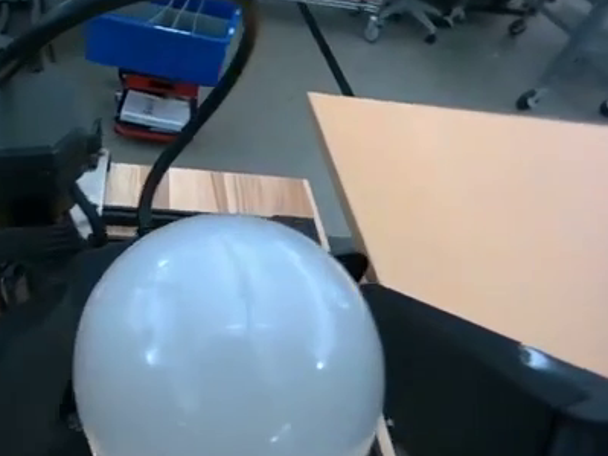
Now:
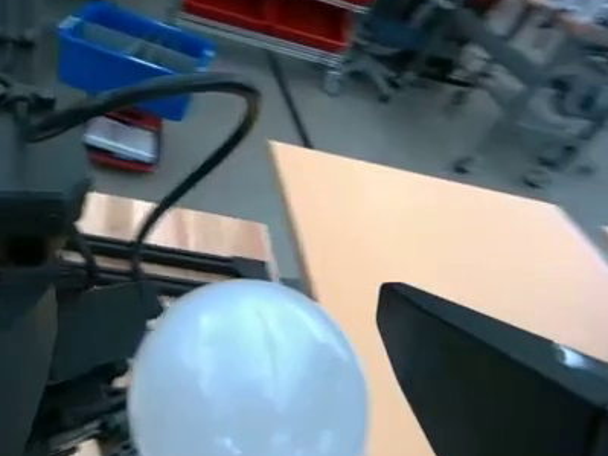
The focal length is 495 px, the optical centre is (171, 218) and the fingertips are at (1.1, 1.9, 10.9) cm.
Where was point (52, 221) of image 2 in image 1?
[47, 180]
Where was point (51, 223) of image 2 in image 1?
[47, 182]
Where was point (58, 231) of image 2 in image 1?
[58, 190]
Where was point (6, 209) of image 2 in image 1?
out of view
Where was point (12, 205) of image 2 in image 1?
out of view
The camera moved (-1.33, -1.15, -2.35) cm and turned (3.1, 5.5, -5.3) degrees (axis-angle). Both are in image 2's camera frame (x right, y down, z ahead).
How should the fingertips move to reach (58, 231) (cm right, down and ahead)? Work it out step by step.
Same point in image 1: (58, 190)
Lens distortion: small
With the camera's turn undone = (58, 190) rotated by (-3.1, -5.5, 5.3) degrees = (9, 204)
Parallax in x = 9 - 58 = -49 px
Pixels from centre = 9 - 171 = -162 px
Depth = (focal length · move right - pixels from centre · move ahead) / parallax = (495 · (-1.33) - (-162) · (-2.35)) / (-49) = (-658.35 - 380.7) / (-49) = -1039.05 / (-49) = 21.2 cm
Right of the camera = (x - centre x) · depth / focal length = (58 - 171) · 21.2 / 495 = -4.8 cm
Down from the camera = (y - centre y) · depth / focal length = (231 - 218) · 21.2 / 495 = 0.6 cm
Offset = (right, down, depth) - fingertips = (-4.8, 0.6, 21.2) - (1.1, 1.9, 10.9) = (-5.9, -1.3, 10.3) cm
Would closing now pinch that exact spot? no
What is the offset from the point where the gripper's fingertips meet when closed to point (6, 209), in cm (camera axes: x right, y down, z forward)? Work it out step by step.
Same point in image 1: out of view, so can't triangulate
Depth by eye ≈ 20.2 cm
Right of the camera = (x - centre x) · depth / focal length = (6 - 171) · 20.2 / 495 = -6.7 cm
Down from the camera = (y - centre y) · depth / focal length = (209 - 218) · 20.2 / 495 = -0.4 cm
Offset = (right, down, depth) - fingertips = (-6.7, -0.4, 20.2) - (1.1, 1.9, 10.9) = (-7.8, -2.3, 9.3) cm
Would closing now pinch that exact spot? no
